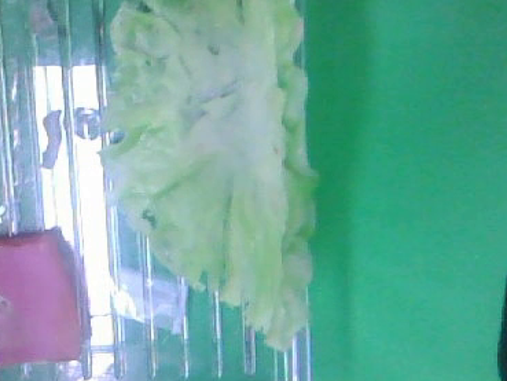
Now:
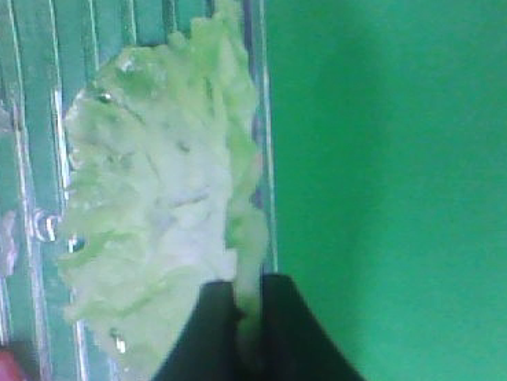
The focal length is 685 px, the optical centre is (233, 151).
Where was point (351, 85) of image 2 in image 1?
[352, 2]
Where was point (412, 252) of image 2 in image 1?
[399, 143]
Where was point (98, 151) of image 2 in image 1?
[136, 56]
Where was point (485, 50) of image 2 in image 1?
out of view
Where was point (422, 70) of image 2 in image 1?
out of view
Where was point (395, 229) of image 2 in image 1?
[385, 123]
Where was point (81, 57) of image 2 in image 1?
out of view
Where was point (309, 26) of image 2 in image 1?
out of view
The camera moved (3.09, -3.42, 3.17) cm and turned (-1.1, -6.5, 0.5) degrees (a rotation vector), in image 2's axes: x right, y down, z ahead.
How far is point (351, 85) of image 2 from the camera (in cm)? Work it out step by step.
Match in image 1: (352, 2)
Lens distortion: small
Corrected for the turn = (352, 2) rotated by (1.1, 6.5, -0.5) degrees = (433, -17)
Disparity in y = -17 - 85 = -102 px
Pixels from centre = -17 - 151 = -168 px
Depth = (focal length · move down - pixels from centre · move ahead) / disparity = (685 · (-3.42) - (-168) · 3.17) / (-102) = (-2342.7 - (-532.56)) / (-102) = -1810.14 / (-102) = 17.7 cm
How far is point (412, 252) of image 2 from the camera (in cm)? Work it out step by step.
Match in image 1: (399, 143)
Lens distortion: small
Corrected for the turn = (399, 143) rotated by (1.1, 6.5, -0.5) degrees = (484, 127)
Disparity in y = 127 - 252 = -125 px
Pixels from centre = 127 - 151 = -24 px
Depth = (focal length · move down - pixels from centre · move ahead) / disparity = (685 · (-3.42) - (-24) · 3.17) / (-125) = (-2342.7 - (-76.08)) / (-125) = -2266.62 / (-125) = 18.1 cm
